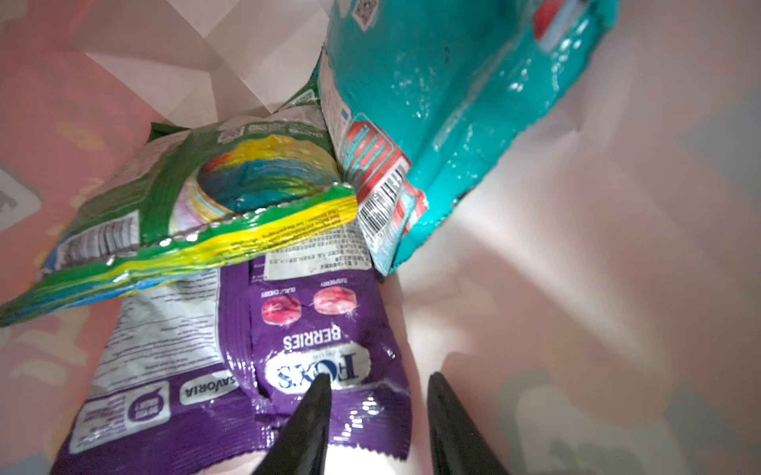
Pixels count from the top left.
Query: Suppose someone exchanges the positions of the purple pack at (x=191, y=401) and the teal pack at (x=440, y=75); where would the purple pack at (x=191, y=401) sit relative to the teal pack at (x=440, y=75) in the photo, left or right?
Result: right
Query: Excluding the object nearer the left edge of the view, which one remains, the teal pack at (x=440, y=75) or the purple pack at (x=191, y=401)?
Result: the teal pack
